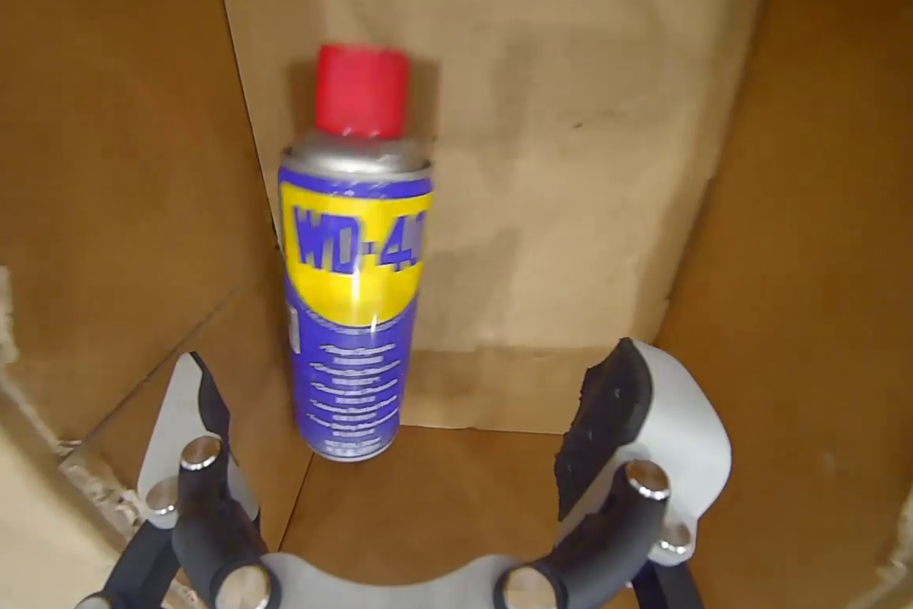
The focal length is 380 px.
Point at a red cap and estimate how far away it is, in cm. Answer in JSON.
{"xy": [359, 83], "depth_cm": 12.2}
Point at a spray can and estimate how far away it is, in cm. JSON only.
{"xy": [352, 185], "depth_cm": 12.7}
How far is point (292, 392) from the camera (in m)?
0.225
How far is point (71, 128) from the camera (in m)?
0.092
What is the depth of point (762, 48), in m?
0.129
